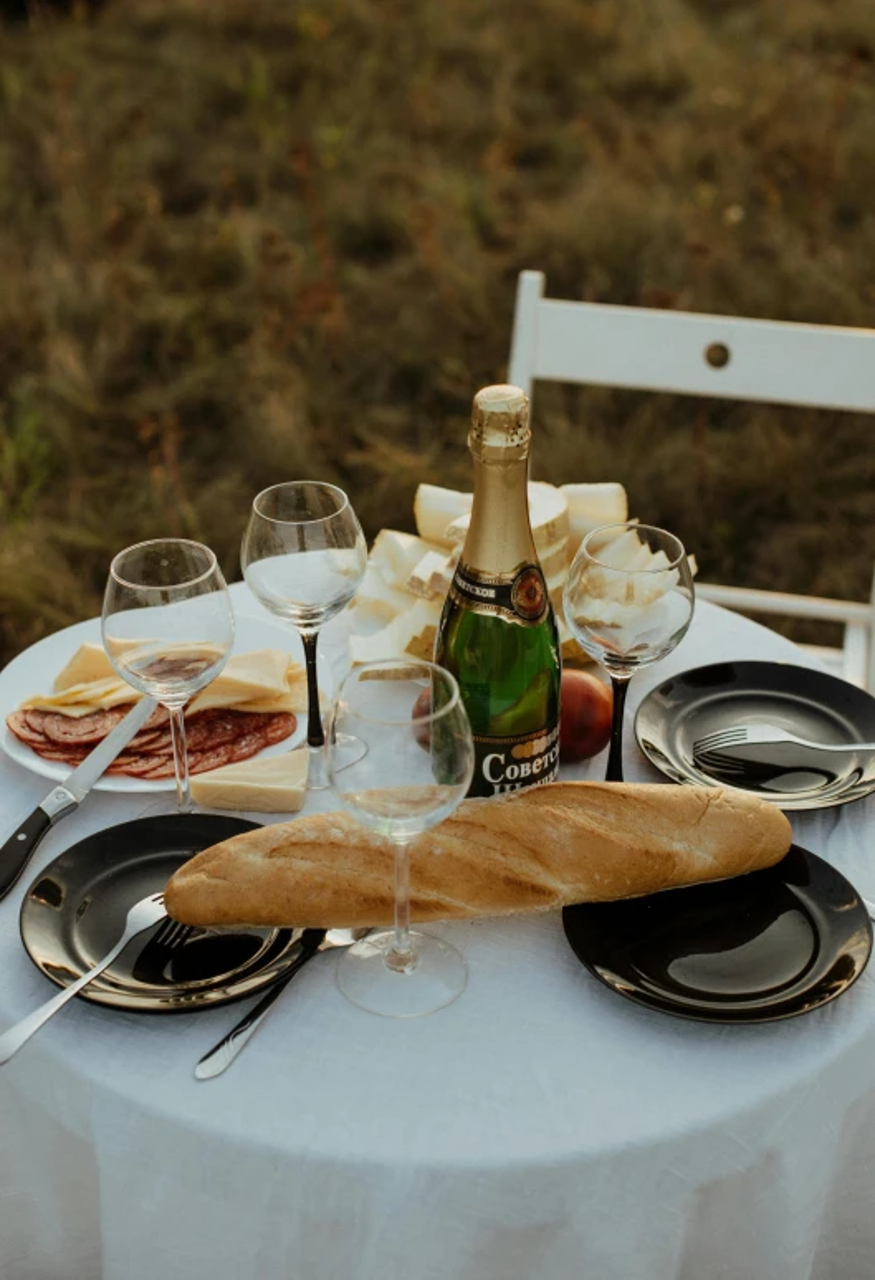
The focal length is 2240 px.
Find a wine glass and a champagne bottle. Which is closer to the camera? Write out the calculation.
Wine glass: pixel (401, 814), depth ≈ 129.0 cm
Champagne bottle: pixel (502, 611), depth ≈ 153.0 cm
Compare the depths: 129.0 < 153.0
Closer: wine glass
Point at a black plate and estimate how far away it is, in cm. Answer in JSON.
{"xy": [731, 945], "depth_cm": 138.8}
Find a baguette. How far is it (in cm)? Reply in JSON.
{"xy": [483, 857], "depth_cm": 139.2}
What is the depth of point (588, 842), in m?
1.396
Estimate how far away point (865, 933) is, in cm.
137.6
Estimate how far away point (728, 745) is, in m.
1.603
